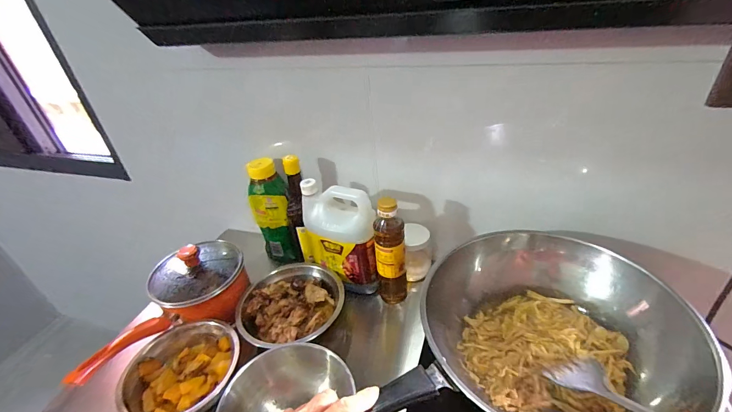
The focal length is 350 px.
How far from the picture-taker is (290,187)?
0.707m

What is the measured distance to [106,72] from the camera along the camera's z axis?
906mm

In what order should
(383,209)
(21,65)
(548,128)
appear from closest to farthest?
(383,209) → (548,128) → (21,65)

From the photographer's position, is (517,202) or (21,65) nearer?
(517,202)

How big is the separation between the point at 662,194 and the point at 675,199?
18 millimetres

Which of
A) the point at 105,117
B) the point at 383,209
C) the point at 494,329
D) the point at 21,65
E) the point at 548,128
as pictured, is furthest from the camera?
the point at 21,65

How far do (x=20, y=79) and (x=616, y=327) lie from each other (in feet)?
5.178

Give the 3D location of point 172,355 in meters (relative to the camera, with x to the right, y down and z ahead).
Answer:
(-0.337, 0.260, 0.611)

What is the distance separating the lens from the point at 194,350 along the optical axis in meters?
0.607

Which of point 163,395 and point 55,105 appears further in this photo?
point 55,105

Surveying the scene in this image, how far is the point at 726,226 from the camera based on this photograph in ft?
1.602

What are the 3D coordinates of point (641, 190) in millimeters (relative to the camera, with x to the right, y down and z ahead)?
(452, -25, 577)

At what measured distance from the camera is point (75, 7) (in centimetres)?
85.0

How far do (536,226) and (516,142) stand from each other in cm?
17.7

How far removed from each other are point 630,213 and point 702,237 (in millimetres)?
97

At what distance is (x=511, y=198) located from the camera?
730mm

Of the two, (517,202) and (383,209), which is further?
(517,202)

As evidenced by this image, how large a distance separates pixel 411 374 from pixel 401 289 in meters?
0.302

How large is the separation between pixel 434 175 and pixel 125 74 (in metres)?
0.880

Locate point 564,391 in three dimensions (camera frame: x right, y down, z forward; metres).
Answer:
(0.246, 0.229, 0.434)

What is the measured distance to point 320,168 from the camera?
29.05 inches

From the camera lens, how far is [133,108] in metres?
1.002

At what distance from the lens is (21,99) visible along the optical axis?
1037mm
